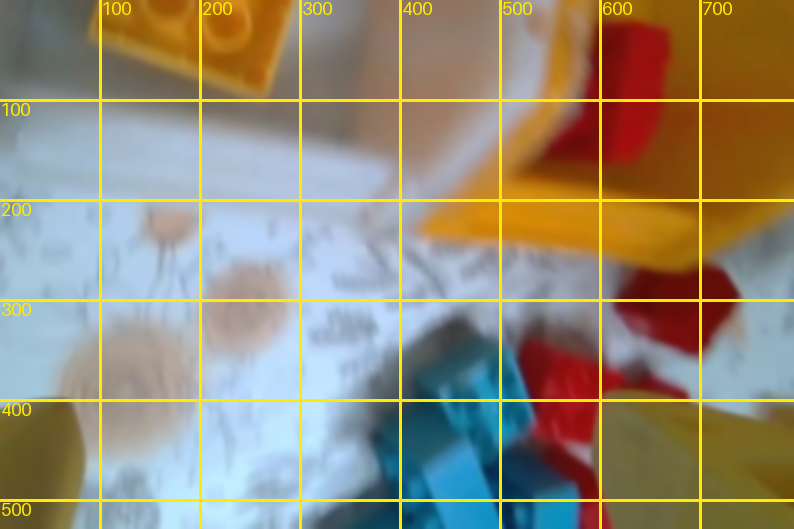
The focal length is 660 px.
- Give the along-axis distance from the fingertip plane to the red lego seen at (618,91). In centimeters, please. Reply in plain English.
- The fingertips would draw even with the red lego seen at (618,91) after a forward move of 13.8 centimeters.
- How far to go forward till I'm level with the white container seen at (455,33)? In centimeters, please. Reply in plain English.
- Looking down the gripper's axis, the fingertips are behind the white container seen at (455,33) by 9.4 centimeters.
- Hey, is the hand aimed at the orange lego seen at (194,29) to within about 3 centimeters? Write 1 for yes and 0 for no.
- 0
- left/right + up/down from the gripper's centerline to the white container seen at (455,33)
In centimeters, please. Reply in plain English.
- To face the white container seen at (455,33) head-on, the hand should translate 3.0 centimeters right and 3.4 centimeters up.
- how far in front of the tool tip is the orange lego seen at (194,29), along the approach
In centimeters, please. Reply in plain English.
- Depth-wise, along the approach, the orange lego seen at (194,29) lies in front of the fingers by 10.5 centimeters.
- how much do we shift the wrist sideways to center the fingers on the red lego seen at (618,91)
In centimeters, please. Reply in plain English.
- The lateral move that lines the hand up with the red lego seen at (618,91) is 9.4 centimeters right.
